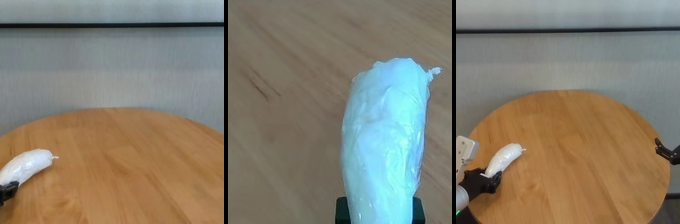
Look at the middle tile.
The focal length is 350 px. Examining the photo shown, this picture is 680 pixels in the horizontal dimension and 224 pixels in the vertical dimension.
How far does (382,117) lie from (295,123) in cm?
8.4

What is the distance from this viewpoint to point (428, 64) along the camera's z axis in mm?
263

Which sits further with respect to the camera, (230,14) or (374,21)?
(230,14)

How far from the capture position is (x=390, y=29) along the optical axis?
0.30 meters

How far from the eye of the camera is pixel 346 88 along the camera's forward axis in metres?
0.26

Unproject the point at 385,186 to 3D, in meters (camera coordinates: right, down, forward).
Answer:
(0.021, 0.034, 0.155)

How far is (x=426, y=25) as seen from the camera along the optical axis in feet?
0.96

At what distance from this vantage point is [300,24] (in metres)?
0.32

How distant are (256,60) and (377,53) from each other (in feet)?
0.33

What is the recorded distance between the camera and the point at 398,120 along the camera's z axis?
174 millimetres

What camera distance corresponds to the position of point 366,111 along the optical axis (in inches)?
7.11

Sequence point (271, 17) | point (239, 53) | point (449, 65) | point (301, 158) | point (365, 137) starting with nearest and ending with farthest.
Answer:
point (365, 137)
point (301, 158)
point (449, 65)
point (239, 53)
point (271, 17)

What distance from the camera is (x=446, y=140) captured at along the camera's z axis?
0.22 meters

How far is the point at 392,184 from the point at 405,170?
0.033ft

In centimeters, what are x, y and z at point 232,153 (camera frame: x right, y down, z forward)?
(-7.1, 2.7, 23.1)

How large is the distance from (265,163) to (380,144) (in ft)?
0.29

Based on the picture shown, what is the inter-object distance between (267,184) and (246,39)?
150mm

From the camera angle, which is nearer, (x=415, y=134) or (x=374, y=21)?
(x=415, y=134)

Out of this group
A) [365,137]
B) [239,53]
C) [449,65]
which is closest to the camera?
[365,137]

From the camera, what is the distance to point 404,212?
149 mm

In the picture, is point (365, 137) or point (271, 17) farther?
point (271, 17)

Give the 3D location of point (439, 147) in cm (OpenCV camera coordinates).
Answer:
(6.3, 2.3, 21.4)

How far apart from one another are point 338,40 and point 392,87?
120mm
